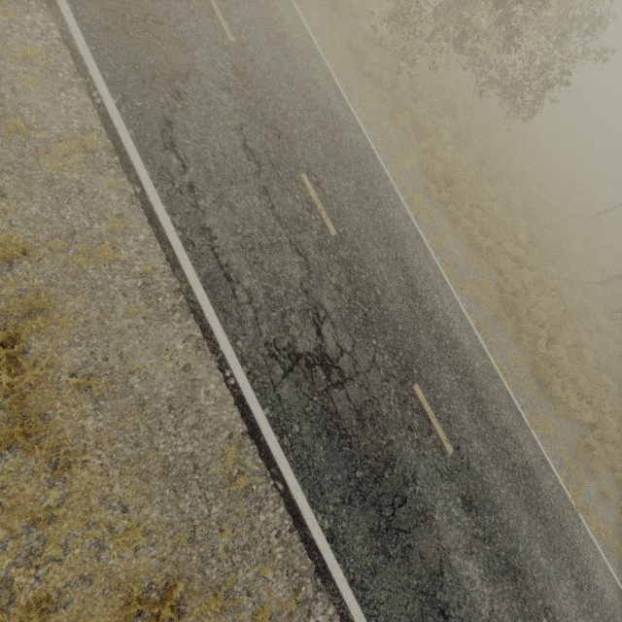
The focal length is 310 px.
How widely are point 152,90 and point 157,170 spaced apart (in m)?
1.98

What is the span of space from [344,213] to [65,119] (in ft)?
19.5

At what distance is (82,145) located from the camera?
5.57 m

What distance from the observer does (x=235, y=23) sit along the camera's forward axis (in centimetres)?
848

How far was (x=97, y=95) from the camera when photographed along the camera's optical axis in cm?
594

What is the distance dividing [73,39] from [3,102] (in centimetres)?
207

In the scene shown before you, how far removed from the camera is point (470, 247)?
11516 mm

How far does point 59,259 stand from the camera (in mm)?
4852

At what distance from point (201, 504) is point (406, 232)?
8.41m

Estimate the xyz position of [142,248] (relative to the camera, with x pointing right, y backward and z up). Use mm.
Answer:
(-2986, -5508, 1110)

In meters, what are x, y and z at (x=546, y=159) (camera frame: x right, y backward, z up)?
(14.47, -19.09, 9.28)

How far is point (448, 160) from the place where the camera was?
11.6 m

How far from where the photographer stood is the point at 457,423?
25.1ft

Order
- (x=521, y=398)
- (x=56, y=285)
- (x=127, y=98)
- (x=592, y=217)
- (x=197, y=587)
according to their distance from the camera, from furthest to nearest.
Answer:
1. (x=592, y=217)
2. (x=521, y=398)
3. (x=127, y=98)
4. (x=56, y=285)
5. (x=197, y=587)

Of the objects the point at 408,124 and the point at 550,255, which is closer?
the point at 408,124

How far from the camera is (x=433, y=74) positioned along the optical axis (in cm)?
1412

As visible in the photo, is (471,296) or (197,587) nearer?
(197,587)

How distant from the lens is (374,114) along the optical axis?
1120cm

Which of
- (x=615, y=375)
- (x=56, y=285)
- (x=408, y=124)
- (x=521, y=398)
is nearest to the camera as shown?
(x=56, y=285)

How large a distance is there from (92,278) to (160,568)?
14.3 ft

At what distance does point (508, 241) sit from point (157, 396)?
1450cm

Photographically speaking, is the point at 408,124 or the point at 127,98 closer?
the point at 127,98

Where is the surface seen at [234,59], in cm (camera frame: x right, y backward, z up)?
(-196, -797, 644)
